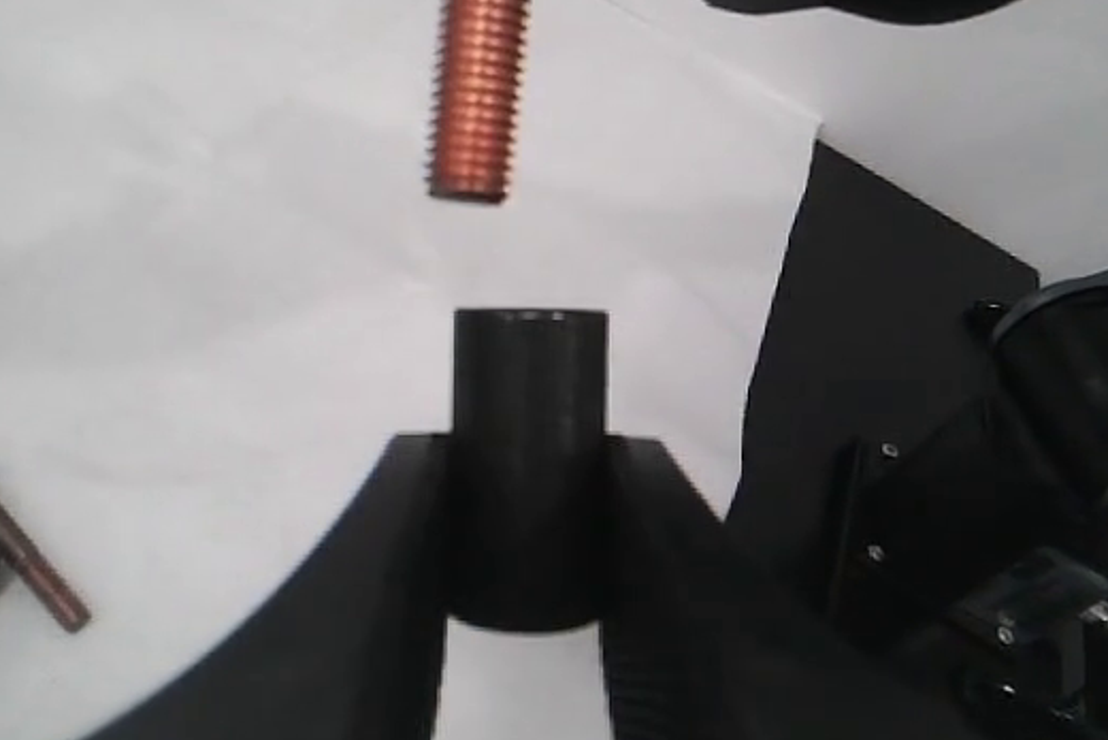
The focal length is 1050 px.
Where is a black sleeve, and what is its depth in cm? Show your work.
Position in the image: (529, 472)
Edge pixels: (526, 310), (526, 632)
Span in the image = 632 - 310 = 322 px
Actual span ≈ 3.3 cm
Depth = focal length × actual span / span in the image = 1050 × 3.3 / 322 = 10.8 cm
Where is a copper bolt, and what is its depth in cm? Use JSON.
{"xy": [478, 65], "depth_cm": 11.7}
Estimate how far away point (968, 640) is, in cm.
48.5
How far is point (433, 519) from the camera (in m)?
0.099
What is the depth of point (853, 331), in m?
0.623
